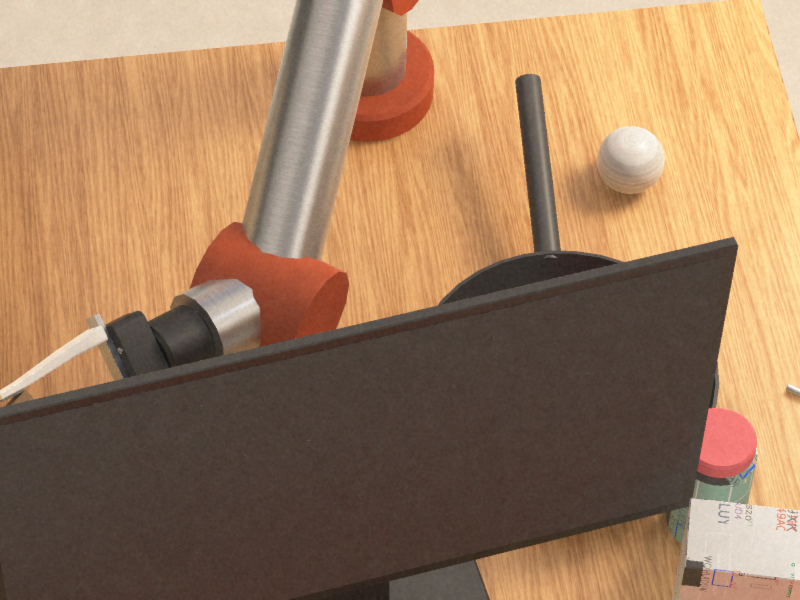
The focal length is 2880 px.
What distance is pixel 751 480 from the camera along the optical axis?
2.17 meters

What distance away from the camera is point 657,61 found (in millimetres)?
2523

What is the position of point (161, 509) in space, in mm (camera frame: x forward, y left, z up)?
(1923, 159, -140)

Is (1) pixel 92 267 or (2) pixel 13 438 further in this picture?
(1) pixel 92 267

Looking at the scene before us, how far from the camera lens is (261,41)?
3497 mm

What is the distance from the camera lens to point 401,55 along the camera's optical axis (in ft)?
7.98

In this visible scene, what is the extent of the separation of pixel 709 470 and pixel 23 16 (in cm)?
161.3

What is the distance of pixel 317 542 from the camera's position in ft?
6.61

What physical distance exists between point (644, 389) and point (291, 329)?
1.074 feet

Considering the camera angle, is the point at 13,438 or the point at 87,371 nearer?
the point at 13,438

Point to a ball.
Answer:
(630,160)

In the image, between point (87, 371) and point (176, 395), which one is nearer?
point (176, 395)

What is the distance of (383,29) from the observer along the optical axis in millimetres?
2382

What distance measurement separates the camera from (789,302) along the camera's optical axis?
2370 mm

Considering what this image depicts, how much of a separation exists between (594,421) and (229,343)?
0.33 metres

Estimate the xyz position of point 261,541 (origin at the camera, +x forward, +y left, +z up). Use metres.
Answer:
(1.993, 0.096, -0.167)

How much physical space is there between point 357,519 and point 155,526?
0.15 metres

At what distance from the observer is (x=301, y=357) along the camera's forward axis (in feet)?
6.01
